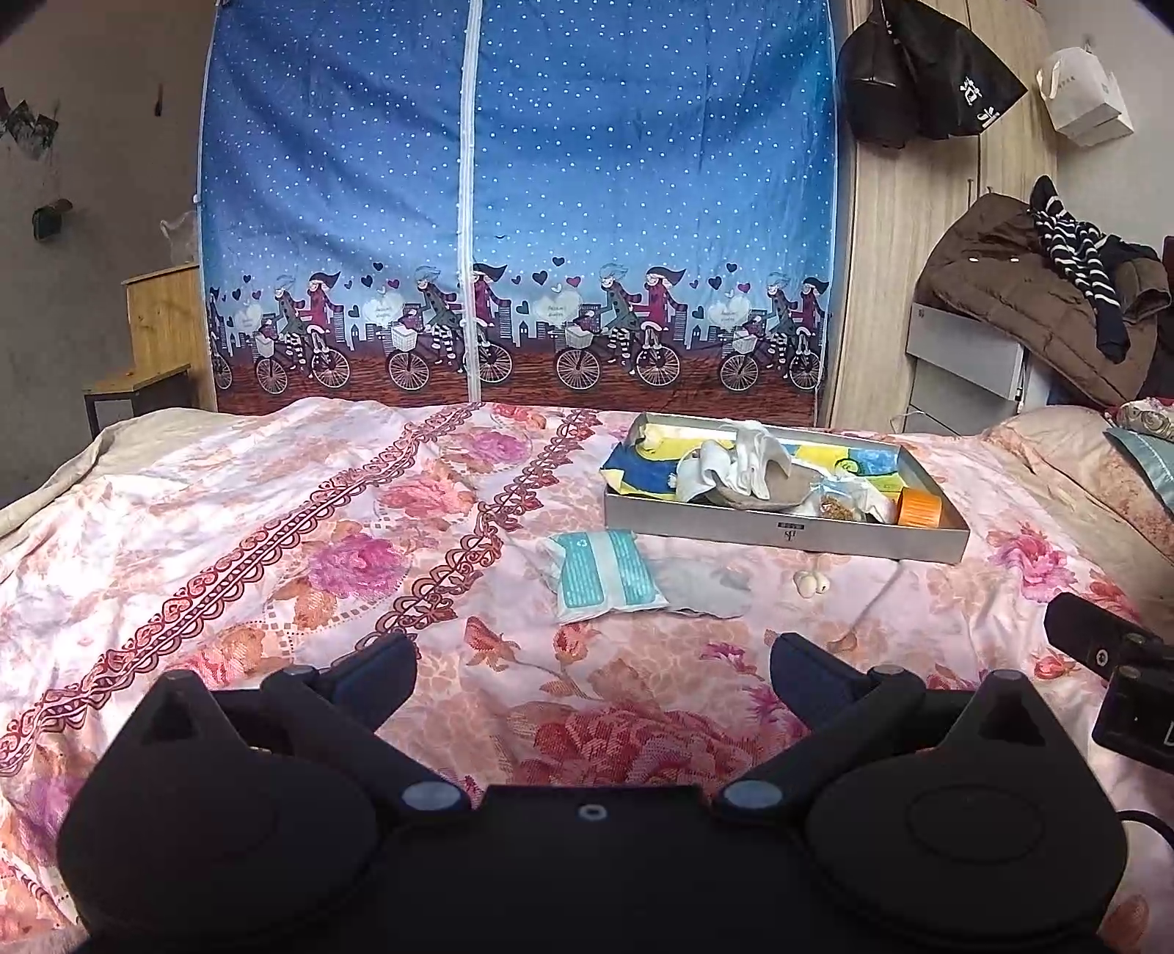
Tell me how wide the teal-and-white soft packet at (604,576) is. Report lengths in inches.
2.8 in
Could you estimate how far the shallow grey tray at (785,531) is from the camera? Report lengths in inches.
19.9 in
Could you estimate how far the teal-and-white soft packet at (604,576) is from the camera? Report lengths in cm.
41.7 cm
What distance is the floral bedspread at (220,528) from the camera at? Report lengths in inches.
19.4 in
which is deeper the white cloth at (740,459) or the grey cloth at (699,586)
The white cloth
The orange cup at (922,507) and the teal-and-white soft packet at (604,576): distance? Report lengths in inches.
13.4 in
